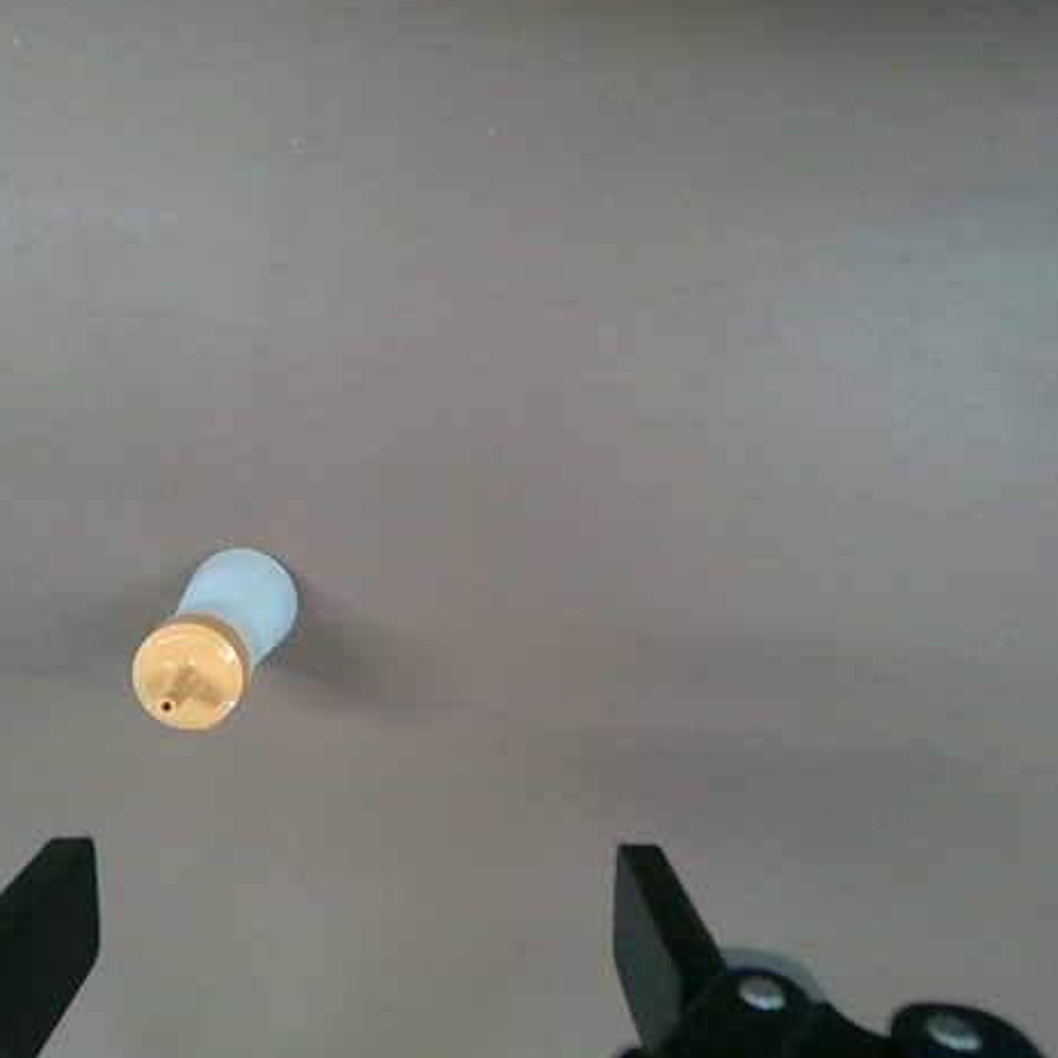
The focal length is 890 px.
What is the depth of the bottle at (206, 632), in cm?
44.5
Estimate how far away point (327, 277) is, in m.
0.543
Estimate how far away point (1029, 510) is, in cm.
55.8
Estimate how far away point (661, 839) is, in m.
0.599
